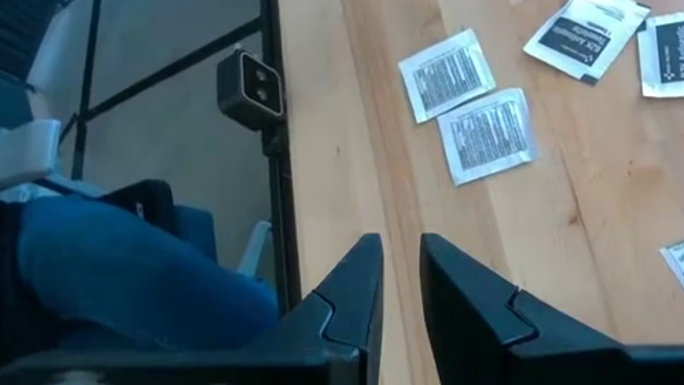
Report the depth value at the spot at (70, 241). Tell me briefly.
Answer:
Roughly 24.9 inches from the viewpoint.
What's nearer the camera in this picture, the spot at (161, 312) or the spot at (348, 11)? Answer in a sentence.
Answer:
The closer one is the spot at (348, 11).
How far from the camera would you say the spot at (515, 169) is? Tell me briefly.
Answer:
Around 10.3 inches.
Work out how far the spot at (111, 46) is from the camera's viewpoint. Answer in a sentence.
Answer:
It's about 86.1 inches away.
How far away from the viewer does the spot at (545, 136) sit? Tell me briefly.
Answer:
Approximately 10.2 inches.
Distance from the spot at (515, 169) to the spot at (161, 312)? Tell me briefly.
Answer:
Looks like 17.8 inches.
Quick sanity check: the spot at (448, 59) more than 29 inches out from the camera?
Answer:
no
